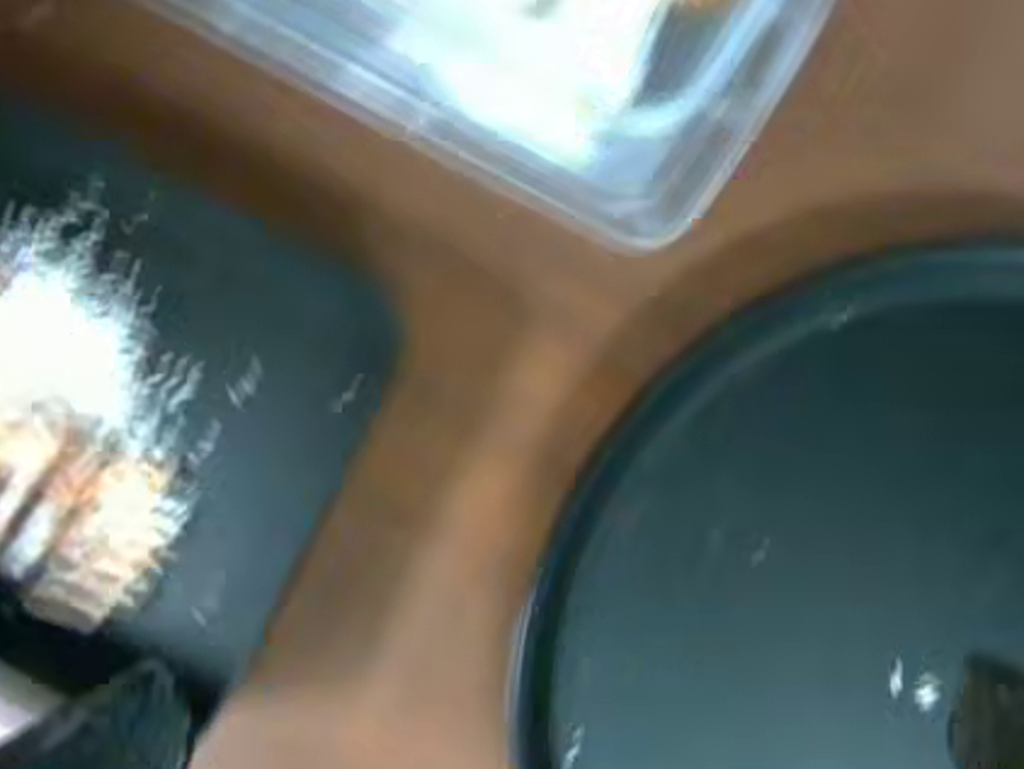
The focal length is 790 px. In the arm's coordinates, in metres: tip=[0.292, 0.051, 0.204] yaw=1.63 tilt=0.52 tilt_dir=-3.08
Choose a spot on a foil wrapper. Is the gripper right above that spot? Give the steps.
Foil wrapper: pixel (554, 35)
Going straight down, the gripper lands at: (575, 549)
Gap right in the image: about -0.009 m
Gap up in the image: about 0.190 m
Image right, in the arm's axes = (cos(yaw), sin(yaw)) = (cos(1.63), sin(1.63)) = (-0.059, 0.998)
Image up, in the arm's axes = (-sin(yaw), cos(yaw)) = (-0.998, -0.059)
Move = gap right * image right + gap up * image up = -0.009 * (-0.059, 0.998) + 0.190 * (-0.998, -0.059) = (-0.189, -0.020) m
Target = tip + move = (0.292, 0.051) + (-0.189, -0.020) = (0.103, 0.031) m
Distance to move = sqrt((-0.189)^2 + (-0.020)^2) = 0.190 m
Lined up (within 0.02 m)? 0.190 >= 0.02, so no
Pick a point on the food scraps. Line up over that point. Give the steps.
Food scraps: pixel (18, 459)
Going straight down, the gripper lands at: (575, 549)
Gap right in the image: about -0.212 m
Gap up in the image: about 0.033 m
Image right, in the arm's axes = (cos(yaw), sin(yaw)) = (cos(1.63), sin(1.63)) = (-0.059, 0.998)
Image up, in the arm's axes = (-sin(yaw), cos(yaw)) = (-0.998, -0.059)
Move = gap right * image right + gap up * image up = -0.212 * (-0.059, 0.998) + 0.033 * (-0.998, -0.059) = (-0.020, -0.214) m
Target = tip + move = (0.292, 0.051) + (-0.020, -0.214) = (0.272, -0.163) m
Distance to move = sqrt((-0.020)^2 + (-0.214)^2) = 0.215 m
Lined up before the move (within 0.02 m)? 0.215 >= 0.02, so no
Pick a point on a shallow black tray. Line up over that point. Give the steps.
Shallow black tray: pixel (285, 372)
Going straight down, the gripper lands at: (575, 549)
Gap right in the image: about -0.116 m
Gap up in the image: about 0.068 m
Image right, in the arm's axes = (cos(yaw), sin(yaw)) = (cos(1.63), sin(1.63)) = (-0.059, 0.998)
Image up, in the arm's axes = (-sin(yaw), cos(yaw)) = (-0.998, -0.059)
Move = gap right * image right + gap up * image up = -0.116 * (-0.059, 0.998) + 0.068 * (-0.998, -0.059) = (-0.061, -0.120) m
Target = tip + move = (0.292, 0.051) + (-0.061, -0.120) = (0.231, -0.069) m
Distance to move = sqrt((-0.061)^2 + (-0.120)^2) = 0.135 m
Lined up before the move (within 0.02 m)? 0.135 >= 0.02, so no
